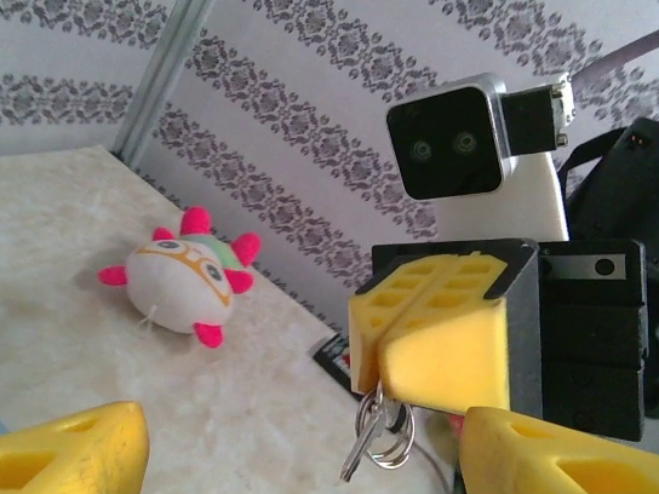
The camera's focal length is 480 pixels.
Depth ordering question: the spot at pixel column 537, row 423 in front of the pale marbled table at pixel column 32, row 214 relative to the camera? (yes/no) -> Yes.
